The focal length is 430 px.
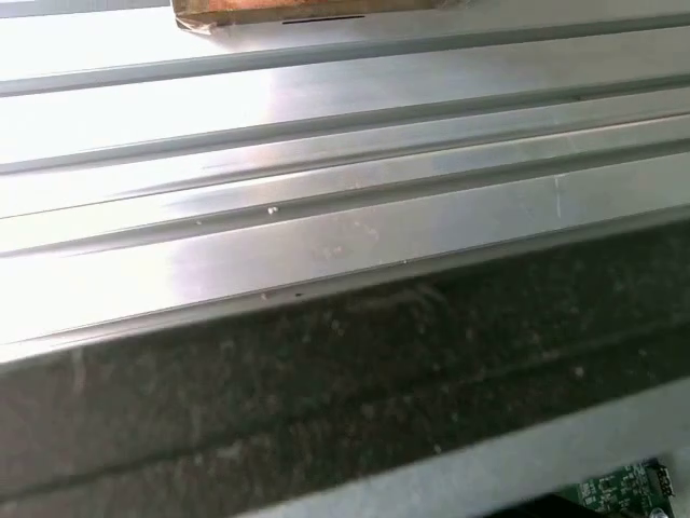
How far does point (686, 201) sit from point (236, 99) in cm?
26.4

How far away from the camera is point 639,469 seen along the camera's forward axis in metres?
0.19

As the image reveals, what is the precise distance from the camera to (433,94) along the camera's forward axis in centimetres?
23.1

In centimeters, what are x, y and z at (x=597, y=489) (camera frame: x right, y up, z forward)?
(11.3, -10.0, 18.8)

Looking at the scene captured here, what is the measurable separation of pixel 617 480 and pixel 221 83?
0.27 m

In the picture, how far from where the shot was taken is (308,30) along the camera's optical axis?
0.731ft

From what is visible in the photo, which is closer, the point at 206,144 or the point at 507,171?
the point at 206,144

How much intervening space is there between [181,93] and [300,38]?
0.07 metres

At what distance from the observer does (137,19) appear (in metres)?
0.21

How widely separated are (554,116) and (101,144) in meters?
0.24

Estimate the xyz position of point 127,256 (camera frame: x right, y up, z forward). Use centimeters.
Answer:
(-10.2, 0.4, 20.0)

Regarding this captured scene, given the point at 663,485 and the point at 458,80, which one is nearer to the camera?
the point at 663,485

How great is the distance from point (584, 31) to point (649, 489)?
0.824 ft

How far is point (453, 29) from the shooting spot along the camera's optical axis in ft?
0.78

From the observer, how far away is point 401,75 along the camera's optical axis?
0.23 m

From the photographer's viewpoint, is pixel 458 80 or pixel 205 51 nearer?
pixel 205 51

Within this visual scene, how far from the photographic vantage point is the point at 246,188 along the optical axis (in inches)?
8.25

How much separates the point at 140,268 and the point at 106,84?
91 millimetres

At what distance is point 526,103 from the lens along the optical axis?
24.1 centimetres

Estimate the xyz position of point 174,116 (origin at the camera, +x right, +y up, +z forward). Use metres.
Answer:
(-0.083, 0.073, 0.207)

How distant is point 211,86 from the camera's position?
8.35 inches
